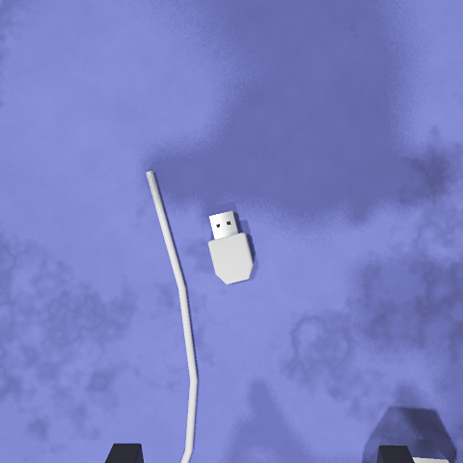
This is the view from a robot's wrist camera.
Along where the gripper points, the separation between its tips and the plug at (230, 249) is 10.5 centimetres.
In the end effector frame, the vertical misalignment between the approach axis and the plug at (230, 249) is 1.3 centimetres up.
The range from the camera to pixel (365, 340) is 21.3 centimetres.
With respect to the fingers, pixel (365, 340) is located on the right.
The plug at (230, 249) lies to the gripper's left.
